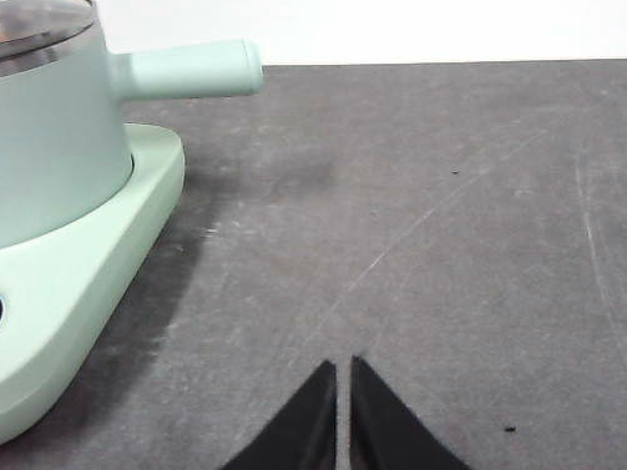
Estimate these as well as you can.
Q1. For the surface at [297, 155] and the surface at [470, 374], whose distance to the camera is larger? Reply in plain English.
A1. I'd go with the surface at [297, 155].

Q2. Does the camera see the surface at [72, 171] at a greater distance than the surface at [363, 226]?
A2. no

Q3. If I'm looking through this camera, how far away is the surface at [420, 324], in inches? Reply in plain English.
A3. It's about 11.9 in away.

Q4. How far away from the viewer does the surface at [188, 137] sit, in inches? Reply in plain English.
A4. The depth is 20.7 in.

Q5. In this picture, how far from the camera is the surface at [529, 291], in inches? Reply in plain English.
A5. It's 12.6 in away.

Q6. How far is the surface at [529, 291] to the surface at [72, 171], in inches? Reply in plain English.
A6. Estimated: 10.1 in.

